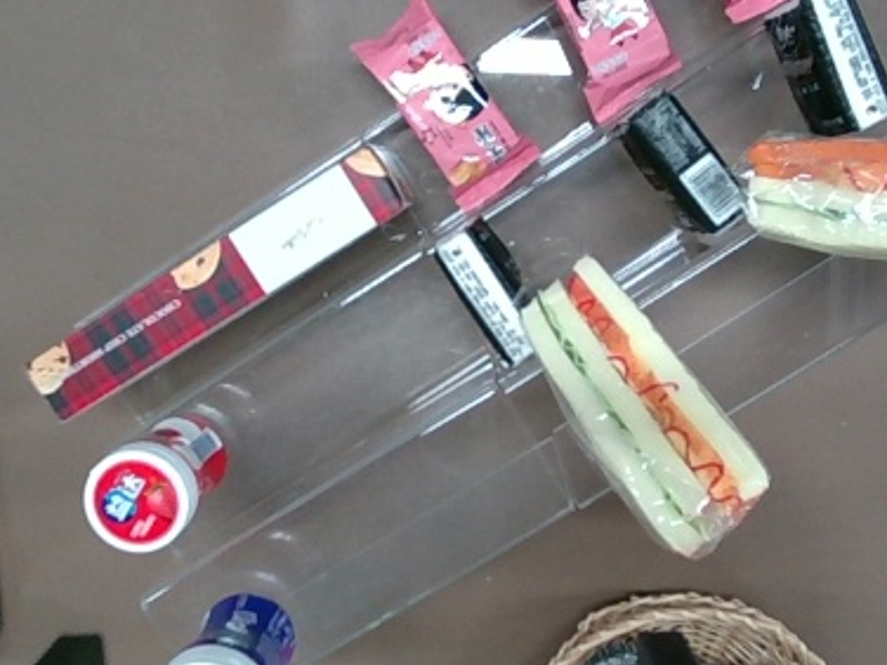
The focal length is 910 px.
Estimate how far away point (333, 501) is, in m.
0.63
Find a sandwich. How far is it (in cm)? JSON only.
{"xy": [671, 451], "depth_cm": 38.0}
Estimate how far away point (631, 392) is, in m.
0.40
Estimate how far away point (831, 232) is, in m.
0.41
